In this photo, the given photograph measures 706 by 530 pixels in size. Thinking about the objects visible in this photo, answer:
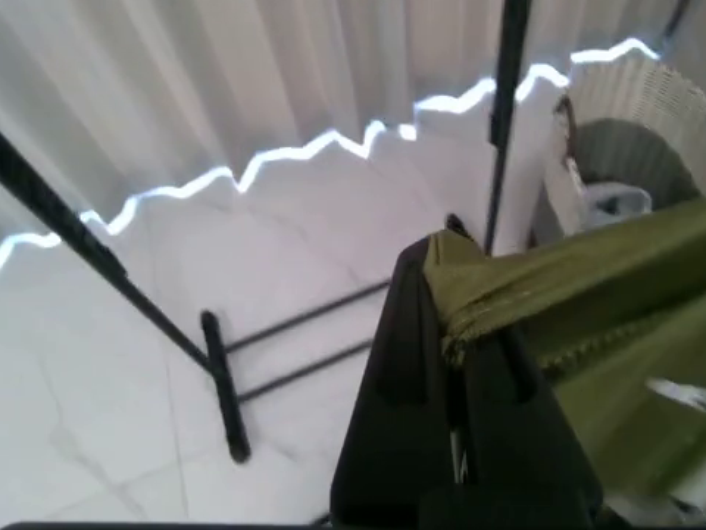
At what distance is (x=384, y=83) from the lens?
1.491m

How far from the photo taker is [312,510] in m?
0.990

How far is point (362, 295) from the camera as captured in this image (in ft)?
4.143

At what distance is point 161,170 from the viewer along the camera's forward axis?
59.05 inches

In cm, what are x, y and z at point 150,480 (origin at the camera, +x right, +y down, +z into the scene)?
(-44.1, 47.5, 107.9)

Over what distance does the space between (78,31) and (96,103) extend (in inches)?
7.59

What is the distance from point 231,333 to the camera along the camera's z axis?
1.264 meters

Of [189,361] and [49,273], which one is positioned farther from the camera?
[49,273]

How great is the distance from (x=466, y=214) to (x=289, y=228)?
528 mm

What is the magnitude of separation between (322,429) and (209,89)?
3.113ft

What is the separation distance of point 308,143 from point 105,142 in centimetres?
58.4

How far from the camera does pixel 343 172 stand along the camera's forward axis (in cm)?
153.7

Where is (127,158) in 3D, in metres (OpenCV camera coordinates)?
(-0.657, -0.313, 1.451)

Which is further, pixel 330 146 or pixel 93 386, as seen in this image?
pixel 330 146

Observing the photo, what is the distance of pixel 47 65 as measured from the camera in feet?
3.887

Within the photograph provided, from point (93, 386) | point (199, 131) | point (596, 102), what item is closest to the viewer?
point (596, 102)

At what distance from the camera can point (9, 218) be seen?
146.3 cm

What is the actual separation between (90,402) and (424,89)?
1.334m

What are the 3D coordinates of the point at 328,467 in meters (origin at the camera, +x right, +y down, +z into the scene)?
(-0.049, 0.433, 1.021)

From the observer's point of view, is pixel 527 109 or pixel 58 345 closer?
pixel 58 345

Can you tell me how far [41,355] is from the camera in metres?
1.308

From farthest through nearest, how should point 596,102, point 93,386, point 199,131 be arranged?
point 199,131 > point 93,386 > point 596,102

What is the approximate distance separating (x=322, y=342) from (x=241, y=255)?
38.4 cm
